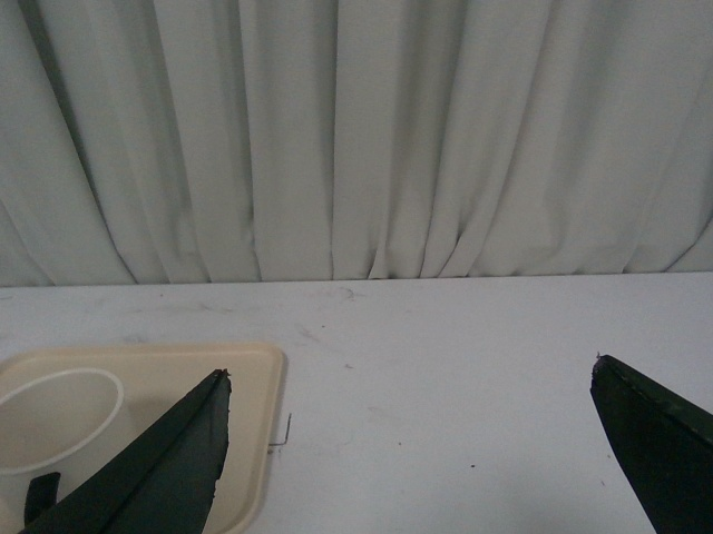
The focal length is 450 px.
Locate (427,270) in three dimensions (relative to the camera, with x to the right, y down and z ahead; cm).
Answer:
(9.6, -0.2, 60.7)

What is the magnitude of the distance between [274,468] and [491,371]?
0.242m

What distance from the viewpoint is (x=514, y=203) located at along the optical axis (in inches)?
21.54

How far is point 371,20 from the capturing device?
16.60 inches

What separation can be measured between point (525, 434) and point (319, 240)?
0.323 m

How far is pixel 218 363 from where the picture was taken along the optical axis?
0.479 m

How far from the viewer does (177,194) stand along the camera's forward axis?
1.705ft

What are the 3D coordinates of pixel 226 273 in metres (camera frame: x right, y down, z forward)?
(-0.175, 0.001, 0.596)

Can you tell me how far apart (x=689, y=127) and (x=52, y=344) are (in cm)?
76.6

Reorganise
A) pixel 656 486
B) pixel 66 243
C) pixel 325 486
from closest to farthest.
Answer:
pixel 656 486
pixel 325 486
pixel 66 243

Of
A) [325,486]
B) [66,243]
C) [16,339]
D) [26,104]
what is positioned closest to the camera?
[325,486]

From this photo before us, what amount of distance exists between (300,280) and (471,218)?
9.57 inches

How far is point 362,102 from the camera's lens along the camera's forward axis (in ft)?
1.519

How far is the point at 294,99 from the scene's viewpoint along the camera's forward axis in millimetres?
462

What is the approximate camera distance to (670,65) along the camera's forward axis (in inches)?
17.96

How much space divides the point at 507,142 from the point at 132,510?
1.655 feet

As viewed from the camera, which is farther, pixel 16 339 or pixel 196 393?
pixel 16 339

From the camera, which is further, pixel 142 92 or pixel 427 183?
pixel 427 183

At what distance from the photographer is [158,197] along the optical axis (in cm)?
51.2

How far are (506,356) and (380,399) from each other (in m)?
0.157

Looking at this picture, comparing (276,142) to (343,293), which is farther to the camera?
(343,293)

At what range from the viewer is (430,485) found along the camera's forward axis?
35.3cm

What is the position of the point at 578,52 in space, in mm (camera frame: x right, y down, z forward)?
(230, -229, 456)
